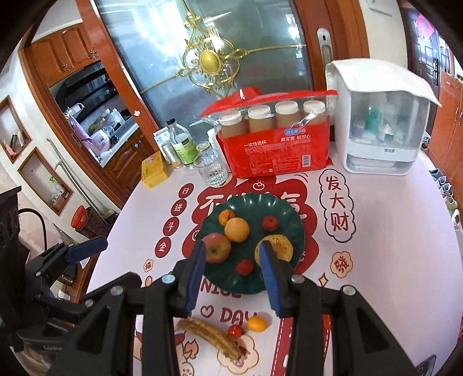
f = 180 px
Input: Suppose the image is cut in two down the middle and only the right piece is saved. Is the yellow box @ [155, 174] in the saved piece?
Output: no
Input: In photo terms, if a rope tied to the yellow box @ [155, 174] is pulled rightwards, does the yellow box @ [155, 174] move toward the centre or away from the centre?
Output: toward the centre
